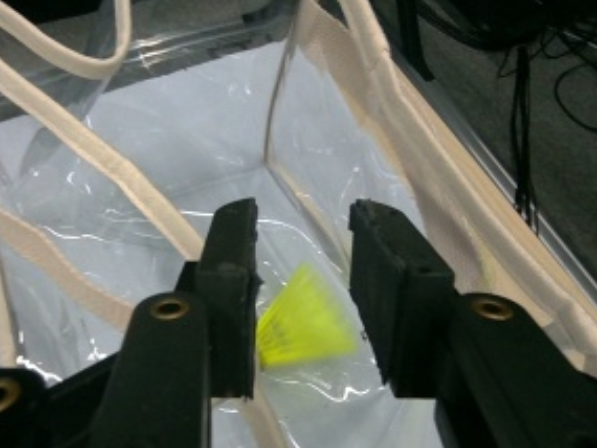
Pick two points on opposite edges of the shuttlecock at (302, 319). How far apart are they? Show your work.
True size: about 6.3 cm
Endpoints: (293, 273), (311, 361)
Size in pixels = sqrt((311 - 293)^2 + (361 - 273)^2) = 90 px
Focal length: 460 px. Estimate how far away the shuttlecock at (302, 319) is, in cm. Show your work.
Depth = focal length * true size / size in pixels = 460 * 6.3 / 90 = 32.2 cm
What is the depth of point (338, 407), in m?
0.302
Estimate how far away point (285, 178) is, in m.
0.374
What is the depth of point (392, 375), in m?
0.081
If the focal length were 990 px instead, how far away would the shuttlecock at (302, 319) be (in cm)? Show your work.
Depth = focal length * true size / size in pixels = 990 * 6.3 / 90 = 69.3 cm
